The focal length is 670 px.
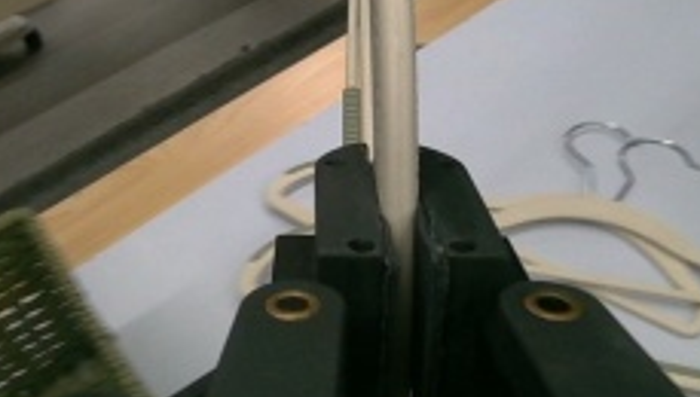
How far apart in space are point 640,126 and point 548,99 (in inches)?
2.81

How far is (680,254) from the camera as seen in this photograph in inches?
16.55

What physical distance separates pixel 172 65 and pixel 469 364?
68.07 inches

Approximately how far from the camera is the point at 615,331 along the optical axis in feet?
0.23

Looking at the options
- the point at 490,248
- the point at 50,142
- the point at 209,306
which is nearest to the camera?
the point at 490,248

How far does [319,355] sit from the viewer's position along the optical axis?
0.07 m

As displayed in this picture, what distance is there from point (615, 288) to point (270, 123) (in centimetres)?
30.9

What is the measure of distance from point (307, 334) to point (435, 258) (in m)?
0.02

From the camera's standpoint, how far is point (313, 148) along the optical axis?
524mm

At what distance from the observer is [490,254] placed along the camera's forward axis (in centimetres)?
8.0

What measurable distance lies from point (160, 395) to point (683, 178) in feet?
1.22

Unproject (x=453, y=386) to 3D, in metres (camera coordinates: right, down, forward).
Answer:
(0.013, 0.023, 0.084)

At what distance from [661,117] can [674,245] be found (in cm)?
13.0

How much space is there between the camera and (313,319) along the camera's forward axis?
0.07 meters

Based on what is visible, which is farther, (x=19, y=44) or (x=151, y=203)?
(x=19, y=44)

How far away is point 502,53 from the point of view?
58.5 centimetres

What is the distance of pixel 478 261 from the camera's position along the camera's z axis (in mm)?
79

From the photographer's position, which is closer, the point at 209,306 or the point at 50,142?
the point at 209,306

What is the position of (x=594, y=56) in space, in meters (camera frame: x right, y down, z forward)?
(0.208, -0.122, 0.570)

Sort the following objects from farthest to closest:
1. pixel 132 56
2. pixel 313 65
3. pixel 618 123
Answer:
1. pixel 132 56
2. pixel 313 65
3. pixel 618 123

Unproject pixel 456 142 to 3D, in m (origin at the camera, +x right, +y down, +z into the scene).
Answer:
(0.082, -0.044, 0.514)

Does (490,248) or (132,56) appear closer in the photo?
(490,248)

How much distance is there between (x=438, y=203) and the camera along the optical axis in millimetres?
91
